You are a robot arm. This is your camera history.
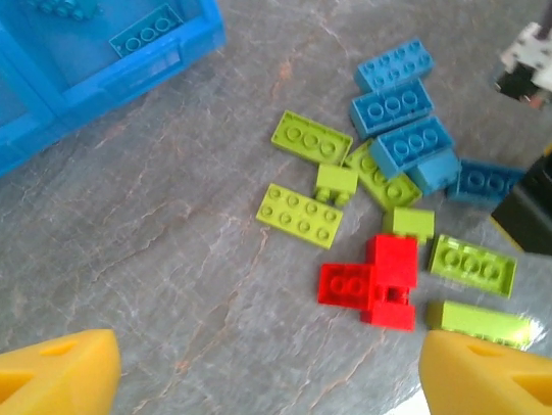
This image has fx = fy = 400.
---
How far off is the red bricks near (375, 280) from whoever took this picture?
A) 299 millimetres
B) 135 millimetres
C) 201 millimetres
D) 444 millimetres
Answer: A
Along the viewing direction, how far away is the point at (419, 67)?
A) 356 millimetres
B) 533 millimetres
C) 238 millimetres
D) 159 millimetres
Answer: A
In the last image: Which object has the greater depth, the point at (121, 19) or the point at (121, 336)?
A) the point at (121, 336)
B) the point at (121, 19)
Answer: B
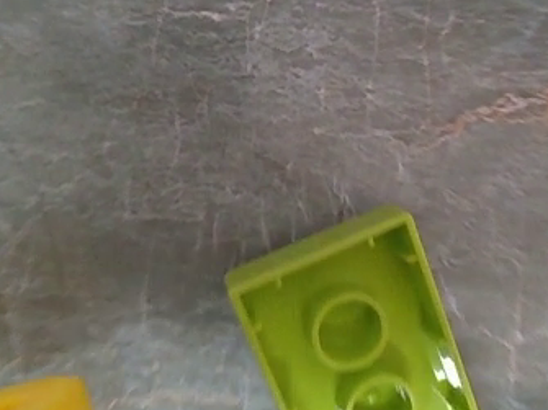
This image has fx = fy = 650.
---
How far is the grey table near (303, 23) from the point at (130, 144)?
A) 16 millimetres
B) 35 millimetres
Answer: B
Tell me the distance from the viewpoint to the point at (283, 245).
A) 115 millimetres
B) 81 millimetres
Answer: A
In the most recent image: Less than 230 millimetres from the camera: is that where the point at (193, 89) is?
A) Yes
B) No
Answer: A
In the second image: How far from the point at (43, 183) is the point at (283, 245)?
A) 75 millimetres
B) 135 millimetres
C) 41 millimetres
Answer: C
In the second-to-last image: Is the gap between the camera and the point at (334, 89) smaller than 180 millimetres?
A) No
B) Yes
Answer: A
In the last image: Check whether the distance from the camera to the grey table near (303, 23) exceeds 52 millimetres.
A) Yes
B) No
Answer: A
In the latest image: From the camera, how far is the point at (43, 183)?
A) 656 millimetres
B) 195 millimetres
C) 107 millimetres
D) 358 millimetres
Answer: C
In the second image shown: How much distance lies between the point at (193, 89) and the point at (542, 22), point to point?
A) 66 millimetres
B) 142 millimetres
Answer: A
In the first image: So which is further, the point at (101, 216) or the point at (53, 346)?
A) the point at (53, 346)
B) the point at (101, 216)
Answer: B
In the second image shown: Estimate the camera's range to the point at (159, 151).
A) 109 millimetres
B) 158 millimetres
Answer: A
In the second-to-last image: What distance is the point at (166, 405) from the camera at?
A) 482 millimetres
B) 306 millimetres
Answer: B
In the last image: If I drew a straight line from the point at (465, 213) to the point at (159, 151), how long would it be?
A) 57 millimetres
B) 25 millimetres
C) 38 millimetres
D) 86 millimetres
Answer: A
